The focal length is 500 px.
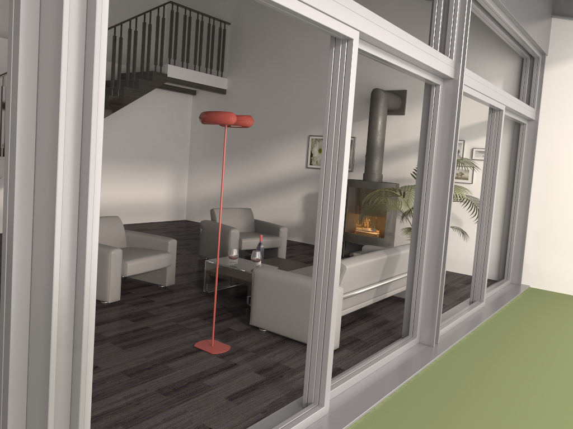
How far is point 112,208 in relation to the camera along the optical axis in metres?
9.31

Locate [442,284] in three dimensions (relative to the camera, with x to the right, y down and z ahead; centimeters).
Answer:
(131, 75, 415)

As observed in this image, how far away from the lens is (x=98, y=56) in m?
1.47

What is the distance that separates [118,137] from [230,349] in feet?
21.3

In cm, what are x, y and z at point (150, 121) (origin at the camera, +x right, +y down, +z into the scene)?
(-268, -146, 981)

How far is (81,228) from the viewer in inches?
59.5

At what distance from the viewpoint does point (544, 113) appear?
6.53m

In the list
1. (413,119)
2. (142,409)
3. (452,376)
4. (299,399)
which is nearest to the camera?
(142,409)

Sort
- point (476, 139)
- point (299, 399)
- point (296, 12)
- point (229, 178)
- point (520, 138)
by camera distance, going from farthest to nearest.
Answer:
point (229, 178), point (476, 139), point (520, 138), point (299, 399), point (296, 12)

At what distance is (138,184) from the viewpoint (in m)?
9.73

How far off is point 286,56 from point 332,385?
23.0ft

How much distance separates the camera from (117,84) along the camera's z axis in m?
8.05

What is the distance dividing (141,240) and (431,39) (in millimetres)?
3575

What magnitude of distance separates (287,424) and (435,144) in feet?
8.02

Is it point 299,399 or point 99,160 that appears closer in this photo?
point 99,160

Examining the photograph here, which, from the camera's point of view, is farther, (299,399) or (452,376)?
(452,376)

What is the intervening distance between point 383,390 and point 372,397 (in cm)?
14

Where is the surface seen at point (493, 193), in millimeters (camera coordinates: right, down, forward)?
(2228, -19, 5343)

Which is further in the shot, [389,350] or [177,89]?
[177,89]

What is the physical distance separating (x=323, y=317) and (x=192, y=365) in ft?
3.84

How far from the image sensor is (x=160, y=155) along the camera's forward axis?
1008 centimetres

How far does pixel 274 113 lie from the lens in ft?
30.4

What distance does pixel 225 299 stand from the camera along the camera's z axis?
5110mm
